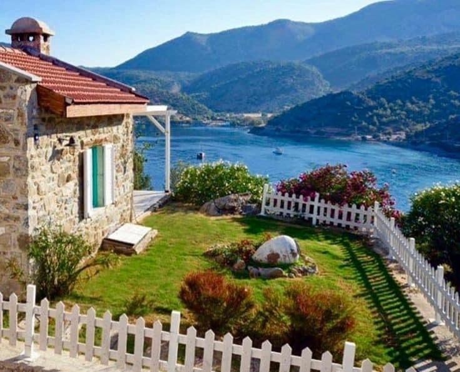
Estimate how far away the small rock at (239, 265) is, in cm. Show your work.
Opposite edges: (232, 266), (246, 266)
Actual span ≈ 24.8 cm
Apparent span = 246 - 232 = 14 px
Focal length ≈ 500 px
Distance = focal length · actual span / apparent span = 500 · 24.8 / 14 = 885.7 cm
